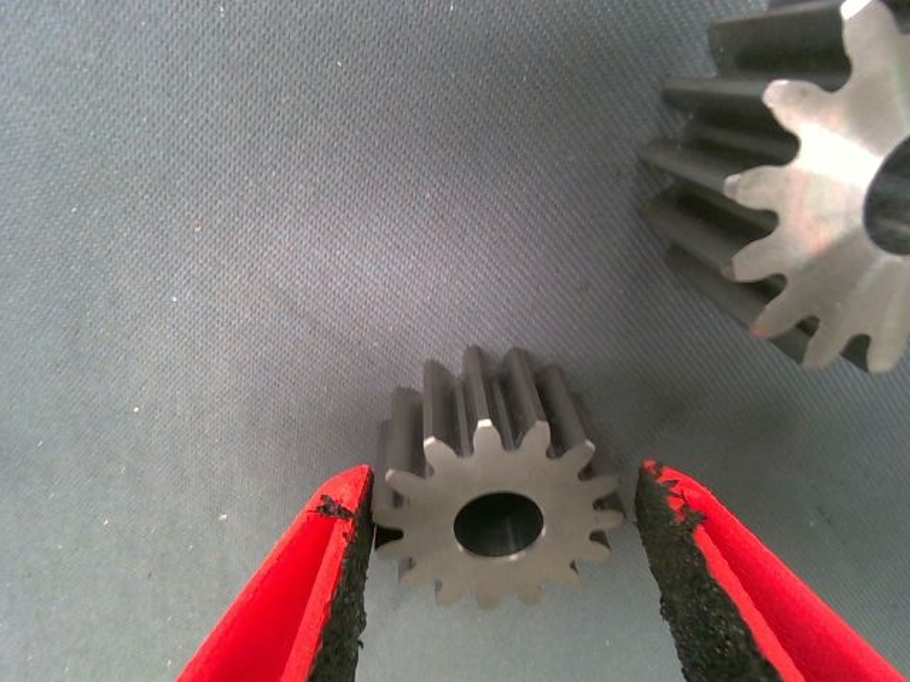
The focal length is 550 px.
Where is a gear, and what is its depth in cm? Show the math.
Location: (506, 512)
Opposite edges: (479, 352), (506, 593)
Size in pixels = √((506 - 479)² + (593 - 352)²) = 243 px
Physical size ≈ 4.1 cm
Depth = focal length · physical size / size in pixels = 550 · 4.1 / 243 = 9.3 cm
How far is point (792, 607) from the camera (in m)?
0.062
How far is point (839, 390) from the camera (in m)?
0.110
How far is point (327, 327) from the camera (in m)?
0.099
